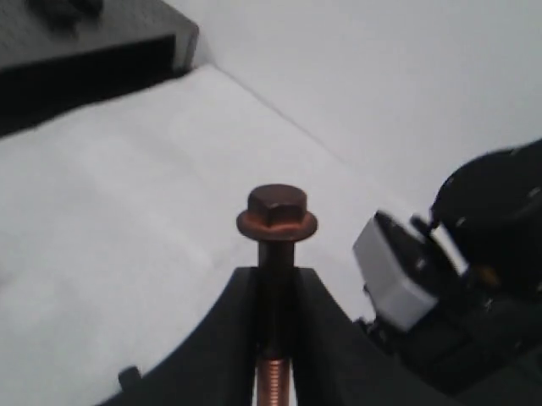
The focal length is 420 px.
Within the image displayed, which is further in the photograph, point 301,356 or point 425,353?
point 425,353

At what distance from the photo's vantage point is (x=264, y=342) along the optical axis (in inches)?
4.18

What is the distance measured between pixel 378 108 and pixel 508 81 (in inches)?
5.89

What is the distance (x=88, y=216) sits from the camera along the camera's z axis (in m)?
0.398

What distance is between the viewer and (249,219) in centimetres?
10.0

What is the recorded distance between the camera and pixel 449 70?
483 mm

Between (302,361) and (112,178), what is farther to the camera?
(112,178)

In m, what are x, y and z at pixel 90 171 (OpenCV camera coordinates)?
(-0.186, -0.014, 0.431)

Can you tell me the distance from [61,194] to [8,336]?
0.136 m

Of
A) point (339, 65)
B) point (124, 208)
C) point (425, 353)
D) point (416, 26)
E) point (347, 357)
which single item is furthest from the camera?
point (339, 65)

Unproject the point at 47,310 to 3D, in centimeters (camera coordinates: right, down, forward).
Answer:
(-17.8, 10.0, 33.5)

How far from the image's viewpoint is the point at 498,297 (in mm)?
159

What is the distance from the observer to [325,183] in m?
0.559

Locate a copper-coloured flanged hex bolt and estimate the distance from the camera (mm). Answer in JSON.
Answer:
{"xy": [277, 216], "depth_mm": 94}

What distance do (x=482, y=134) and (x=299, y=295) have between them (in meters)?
0.473

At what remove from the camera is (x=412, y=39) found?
0.488 m

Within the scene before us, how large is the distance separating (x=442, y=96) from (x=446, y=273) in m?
0.370

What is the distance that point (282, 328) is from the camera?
10.5 cm
